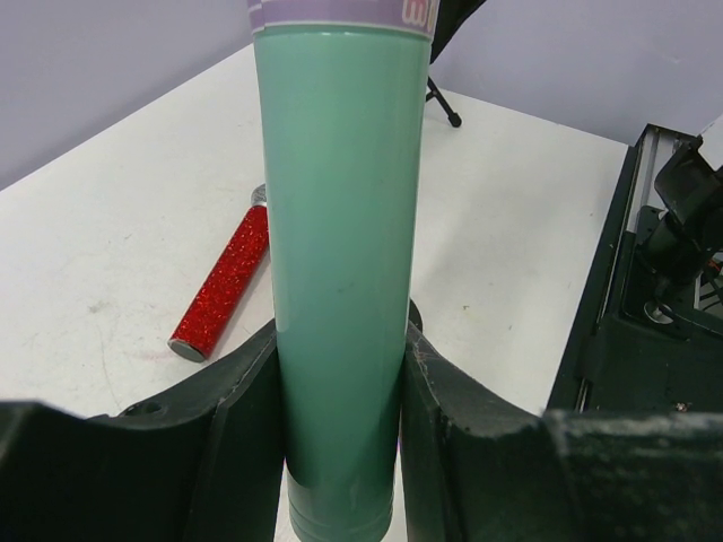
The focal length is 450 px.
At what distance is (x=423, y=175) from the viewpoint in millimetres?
614

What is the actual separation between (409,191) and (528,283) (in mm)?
444

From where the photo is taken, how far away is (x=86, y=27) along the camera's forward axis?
23.52 inches

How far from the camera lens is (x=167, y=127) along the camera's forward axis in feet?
2.205

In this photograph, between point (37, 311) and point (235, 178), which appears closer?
point (37, 311)

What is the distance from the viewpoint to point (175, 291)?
0.478 metres

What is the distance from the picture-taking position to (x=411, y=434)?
92 millimetres

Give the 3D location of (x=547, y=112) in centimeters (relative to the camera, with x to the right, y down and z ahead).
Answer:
(32.4, -28.2, 76.0)

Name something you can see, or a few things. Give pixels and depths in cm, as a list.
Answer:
- green handle (339, 282): 9.3 cm

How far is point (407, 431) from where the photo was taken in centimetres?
10.2

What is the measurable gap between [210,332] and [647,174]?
24.69 inches

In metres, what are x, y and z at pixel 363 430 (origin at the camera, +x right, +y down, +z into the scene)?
(0.001, 0.038, 0.109)

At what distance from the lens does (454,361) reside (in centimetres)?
43.4

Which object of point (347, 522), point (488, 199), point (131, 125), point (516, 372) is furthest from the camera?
point (131, 125)

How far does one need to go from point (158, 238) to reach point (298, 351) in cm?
48.4

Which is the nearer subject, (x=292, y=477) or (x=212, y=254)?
(x=292, y=477)

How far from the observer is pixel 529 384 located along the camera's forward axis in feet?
1.383
